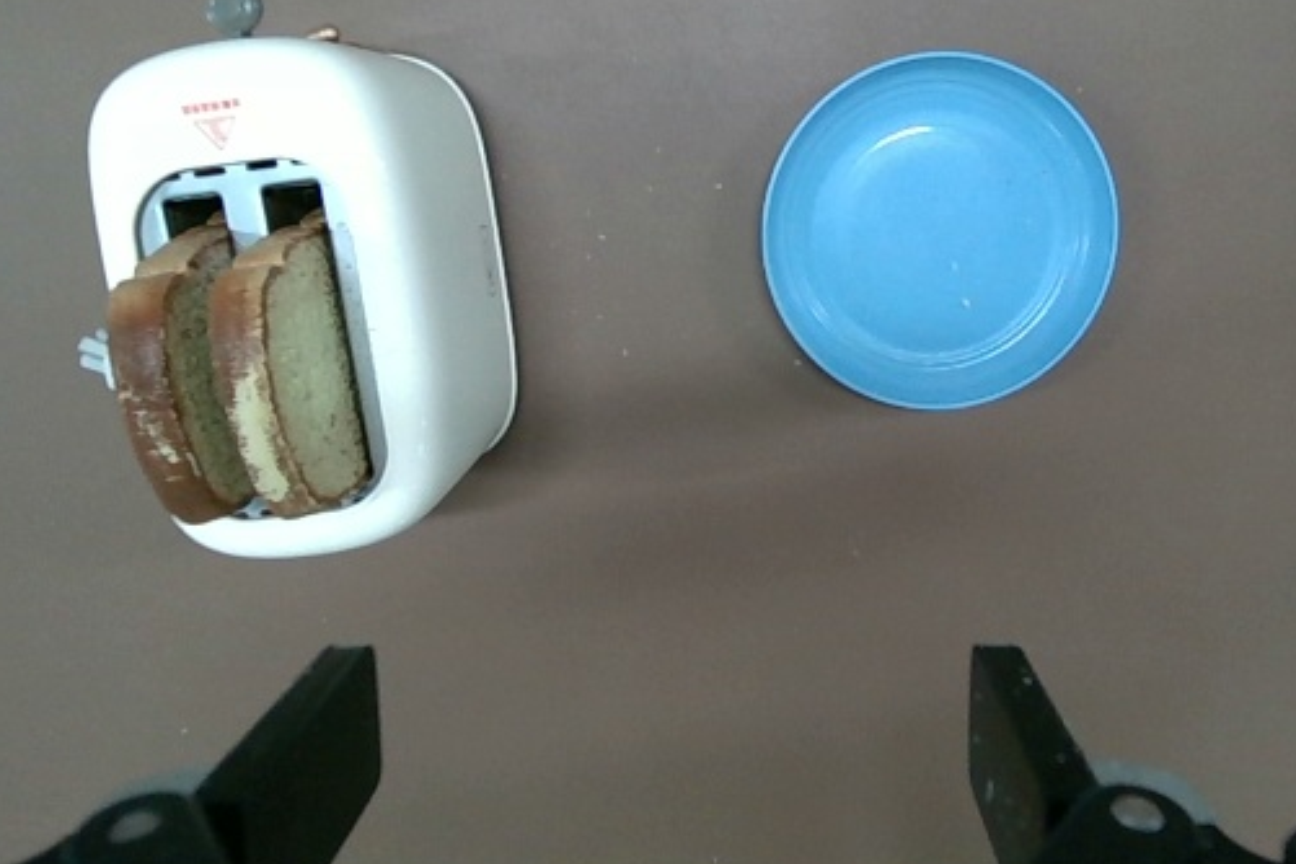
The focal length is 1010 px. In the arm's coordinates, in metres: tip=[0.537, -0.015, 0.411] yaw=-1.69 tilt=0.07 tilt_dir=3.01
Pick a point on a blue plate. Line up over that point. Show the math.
Blue plate: at (942, 197)
Spot straight below the gripper: (722, 277)
Offset right in the image ≈ 0.125 m
Offset up in the image ≈ 0.043 m
Image right, in the arm's axes = (cos(yaw), sin(yaw)) = (cos(-1.69), sin(-1.69)) = (-0.119, -0.993)
Image up, in the arm's axes = (-sin(yaw), cos(yaw)) = (0.993, -0.119)
Move = offset right × image right + offset up × image up = 0.125 × (-0.119, -0.993) + 0.043 × (0.993, -0.119) = (0.028, -0.129) m
Target = tip + move = (0.537, -0.015) + (0.028, -0.129) = (0.565, -0.144) m
Length of the move = √(0.028² + (-0.129)²) = 0.132 m
Lined up to begin with (within 0.02 m)? 0.132 ≥ 0.02, so no
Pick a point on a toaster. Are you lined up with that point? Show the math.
Toaster: at (262, 133)
Spot straight below the gripper: (722, 277)
Offset right in the image ≈ -0.183 m
Offset up in the image ≈ 0.089 m
Image right, in the arm's axes = (cos(yaw), sin(yaw)) = (cos(-1.69), sin(-1.69)) = (-0.119, -0.993)
Image up, in the arm's axes = (-sin(yaw), cos(yaw)) = (0.993, -0.119)
Move = offset right × image right + offset up × image up = -0.183 × (-0.119, -0.993) + 0.089 × (0.993, -0.119) = (0.110, 0.171) m
Target = tip + move = (0.537, -0.015) + (0.110, 0.171) = (0.647, 0.156) m
Length of the move = √(0.110² + 0.171²) = 0.203 m
Lined up (within 0.02 m)? 0.203 ≥ 0.02, so no
